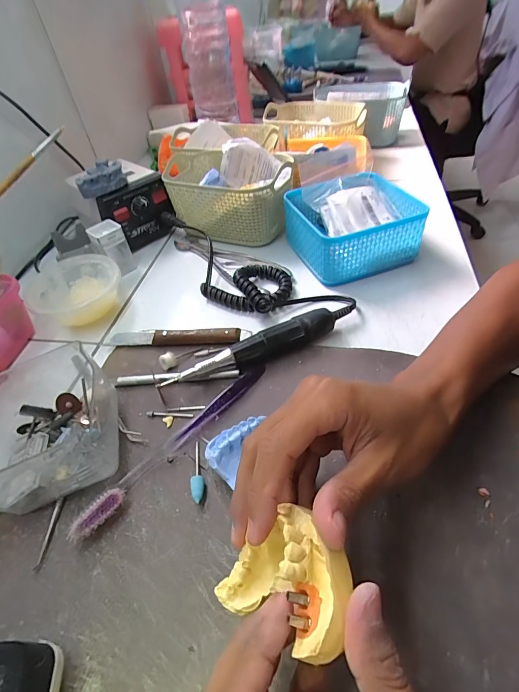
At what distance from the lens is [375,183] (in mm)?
452

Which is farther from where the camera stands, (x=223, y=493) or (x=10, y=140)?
(x=10, y=140)

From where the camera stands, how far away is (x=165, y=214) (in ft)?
1.671

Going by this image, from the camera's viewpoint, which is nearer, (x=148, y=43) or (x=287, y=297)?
(x=287, y=297)

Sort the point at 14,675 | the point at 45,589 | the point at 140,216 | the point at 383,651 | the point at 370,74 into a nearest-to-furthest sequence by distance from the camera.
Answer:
1. the point at 383,651
2. the point at 14,675
3. the point at 45,589
4. the point at 140,216
5. the point at 370,74

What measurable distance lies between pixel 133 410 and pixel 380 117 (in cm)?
68.1

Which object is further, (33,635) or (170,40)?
(170,40)

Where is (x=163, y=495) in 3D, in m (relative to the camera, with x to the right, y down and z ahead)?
(-0.070, 0.110, 0.265)

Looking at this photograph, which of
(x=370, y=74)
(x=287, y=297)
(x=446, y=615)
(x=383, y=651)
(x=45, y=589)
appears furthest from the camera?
(x=370, y=74)

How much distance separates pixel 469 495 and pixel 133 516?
231 mm

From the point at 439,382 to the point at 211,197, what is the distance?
1.141 feet

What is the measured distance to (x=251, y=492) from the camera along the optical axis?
174 millimetres

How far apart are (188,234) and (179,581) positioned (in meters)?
0.427

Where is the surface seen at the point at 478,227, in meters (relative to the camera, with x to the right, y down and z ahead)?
(1.043, -0.562, 1.721)

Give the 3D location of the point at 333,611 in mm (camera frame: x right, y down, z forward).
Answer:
(29, 105, 143)

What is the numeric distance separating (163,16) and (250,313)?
2.313ft

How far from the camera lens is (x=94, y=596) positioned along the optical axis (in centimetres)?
22.6

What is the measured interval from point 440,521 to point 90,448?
0.820 feet

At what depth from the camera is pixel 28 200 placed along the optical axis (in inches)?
22.66

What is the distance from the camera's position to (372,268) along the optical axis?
416mm

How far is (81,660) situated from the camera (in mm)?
204

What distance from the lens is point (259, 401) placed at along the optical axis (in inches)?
12.44

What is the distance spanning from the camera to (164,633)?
0.210 meters
